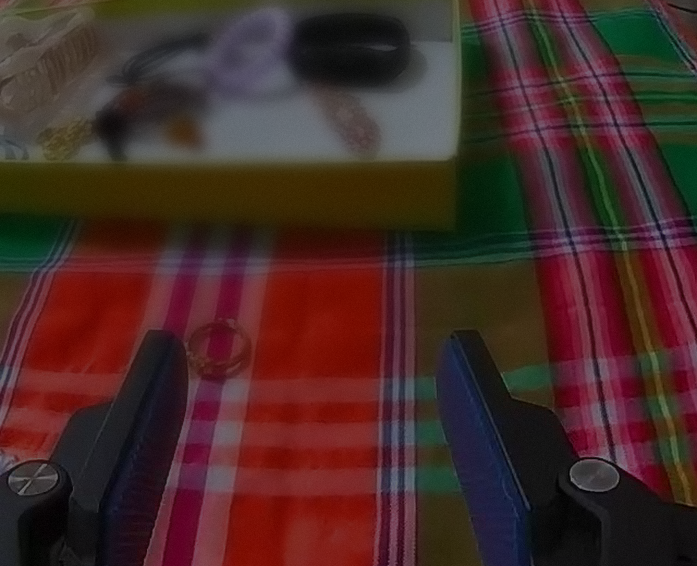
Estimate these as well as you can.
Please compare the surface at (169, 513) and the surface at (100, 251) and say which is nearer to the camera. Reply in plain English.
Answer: The surface at (169, 513), it seems.
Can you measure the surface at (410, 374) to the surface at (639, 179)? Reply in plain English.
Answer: Around 12.7 cm.
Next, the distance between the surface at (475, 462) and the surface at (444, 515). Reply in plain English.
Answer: About 8.8 cm apart.
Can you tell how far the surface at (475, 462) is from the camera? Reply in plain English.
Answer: 9.7 cm from the camera.
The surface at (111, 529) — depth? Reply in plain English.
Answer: Somewhere near 7.5 cm.
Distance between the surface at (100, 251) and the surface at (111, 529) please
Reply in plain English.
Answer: Approximately 19.9 cm.
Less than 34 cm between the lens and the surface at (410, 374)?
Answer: Yes.
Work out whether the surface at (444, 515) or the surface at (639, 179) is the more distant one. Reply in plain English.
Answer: The surface at (639, 179).
